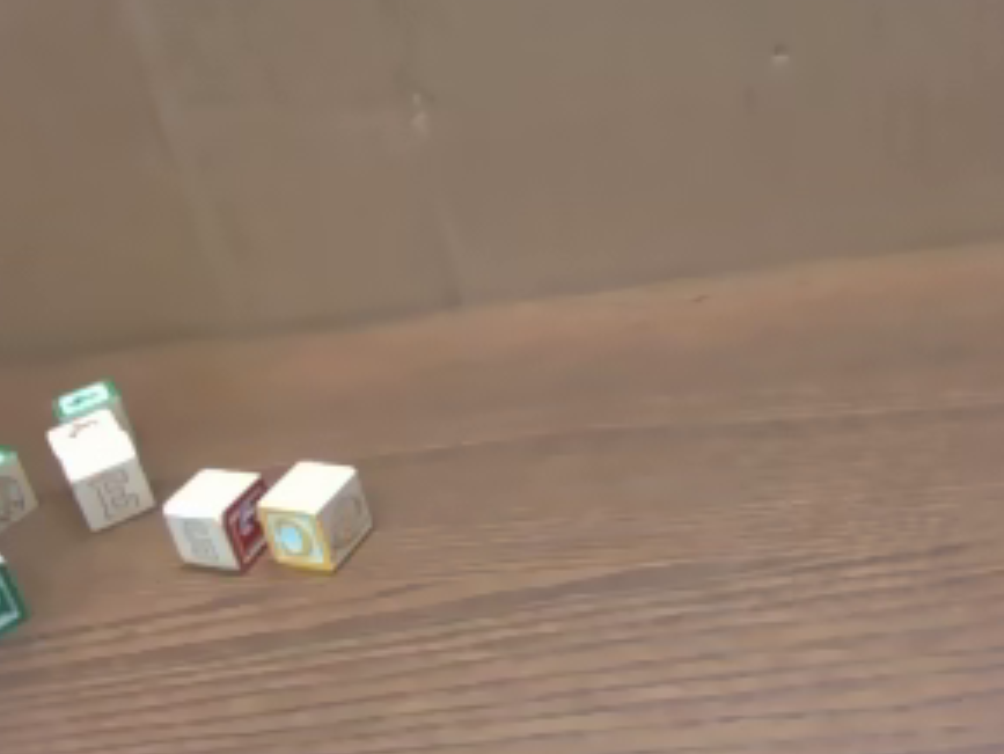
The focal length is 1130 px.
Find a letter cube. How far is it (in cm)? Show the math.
Pixel: (314, 509)
Edge pixels: (275, 556), (356, 475)
Size in pixels = √((356 − 275)² + (556 − 475)²) = 115 px
Real size ≈ 4.6 cm
Distance = focal length × real size / size in pixels = 1130 × 4.6 / 115 = 45.2 cm
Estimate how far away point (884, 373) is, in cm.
49.1
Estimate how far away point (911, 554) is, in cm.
38.1
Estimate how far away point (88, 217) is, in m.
0.682
